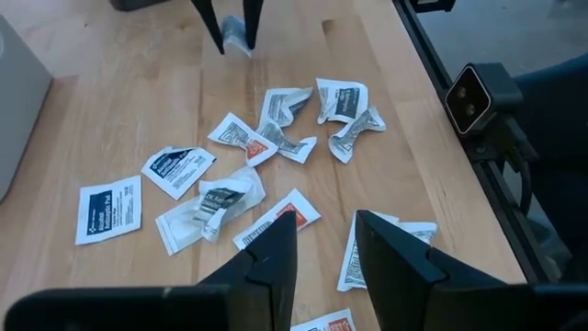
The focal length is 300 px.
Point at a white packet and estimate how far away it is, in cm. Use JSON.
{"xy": [108, 210], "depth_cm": 24.4}
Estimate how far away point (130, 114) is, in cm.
29.6
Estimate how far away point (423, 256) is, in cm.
7.0
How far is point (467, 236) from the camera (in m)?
0.214
